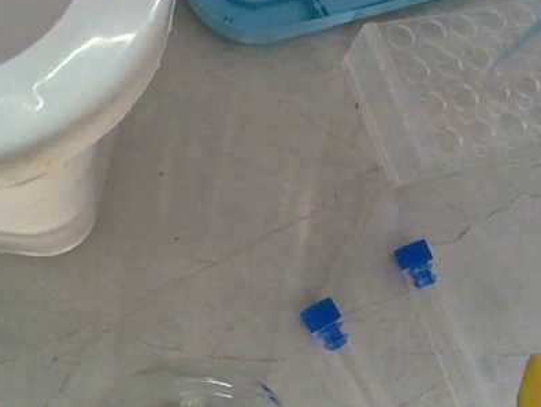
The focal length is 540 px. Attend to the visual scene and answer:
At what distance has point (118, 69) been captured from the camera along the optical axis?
7.3 centimetres

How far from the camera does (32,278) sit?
0.728 ft

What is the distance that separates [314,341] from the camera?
0.790 ft

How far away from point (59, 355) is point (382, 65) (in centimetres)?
19.1

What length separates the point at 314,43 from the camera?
290 mm

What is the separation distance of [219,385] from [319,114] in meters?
0.140

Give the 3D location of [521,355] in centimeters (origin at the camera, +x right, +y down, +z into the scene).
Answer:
(11.8, 7.2, 26.0)

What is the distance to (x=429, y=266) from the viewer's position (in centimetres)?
25.4

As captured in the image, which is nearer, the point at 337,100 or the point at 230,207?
the point at 230,207

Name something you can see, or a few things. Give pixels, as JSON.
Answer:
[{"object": "clear well rack", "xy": [489, 97]}]

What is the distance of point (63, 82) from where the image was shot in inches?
2.74

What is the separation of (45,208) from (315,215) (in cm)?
14.1

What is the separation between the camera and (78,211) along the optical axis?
17.5cm

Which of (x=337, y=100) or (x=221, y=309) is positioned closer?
(x=221, y=309)

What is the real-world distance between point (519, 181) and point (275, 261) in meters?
0.143

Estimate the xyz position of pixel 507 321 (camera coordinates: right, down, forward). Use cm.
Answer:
(11.4, 5.6, 26.4)

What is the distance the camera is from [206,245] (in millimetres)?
243
